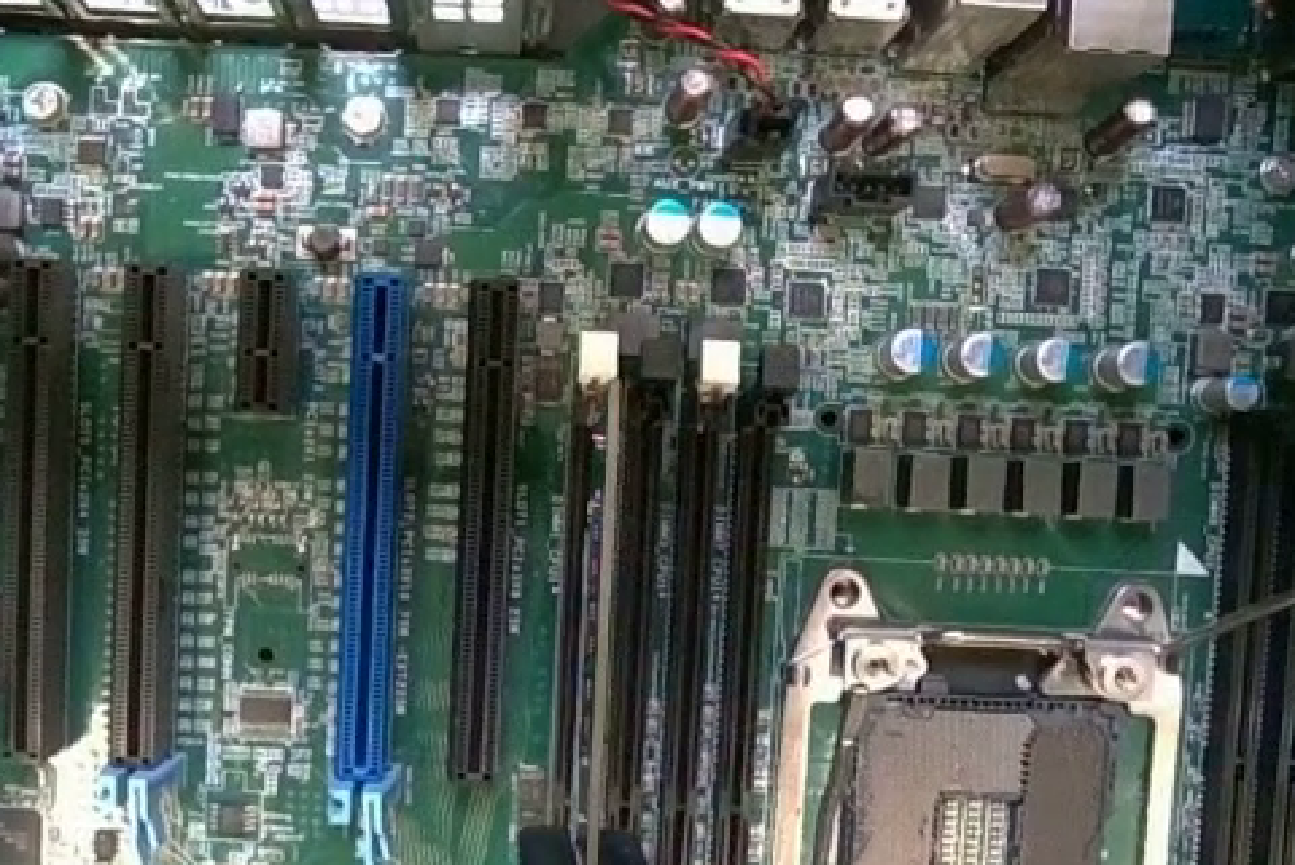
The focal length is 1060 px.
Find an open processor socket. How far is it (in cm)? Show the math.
Location: (970, 828)
Edge pixels: (776, 793), (1171, 812)
Size in pixels = √((1171 - 776)² + (812 - 793)²) = 395 px
Physical size ≈ 7.6 cm
Distance from the camera = focal length · physical size / size in pixels = 1060 · 7.6 / 395 = 20.4 cm
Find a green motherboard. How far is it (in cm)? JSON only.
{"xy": [232, 152], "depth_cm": 19.3}
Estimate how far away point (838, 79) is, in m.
0.193
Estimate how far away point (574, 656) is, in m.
0.197
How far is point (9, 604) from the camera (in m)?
0.187
